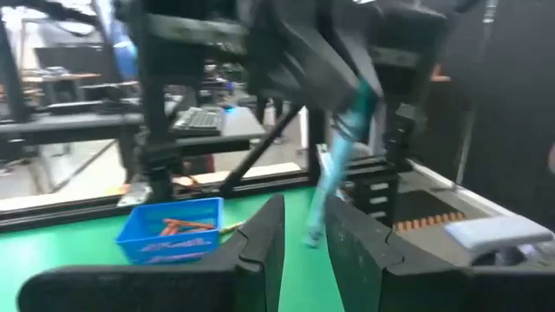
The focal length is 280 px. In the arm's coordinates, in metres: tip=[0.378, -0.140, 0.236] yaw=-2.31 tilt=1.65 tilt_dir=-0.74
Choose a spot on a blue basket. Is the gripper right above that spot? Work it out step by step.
Blue basket: pixel (149, 248)
Where the gripper would land: below the image
Offset right in the image ≈ -0.205 m
Offset up in the image ≈ 0.261 m
Image right, in the arm's axes = (cos(yaw), sin(yaw)) = (cos(-2.31), sin(-2.31)) = (-0.674, -0.739)
Image up, in the arm's axes = (-sin(yaw), cos(yaw)) = (0.739, -0.674)
Move = offset right × image right + offset up × image up = -0.205 × (-0.674, -0.739) + 0.261 × (0.739, -0.674) = (0.331, -0.024) m
Target = tip + move = (0.378, -0.140) + (0.331, -0.024) = (0.709, -0.164) m
Distance to move = √(0.331² + (-0.024)²) = 0.332 m
Lined up (within 0.02 m)? 0.332 ≥ 0.02, so no
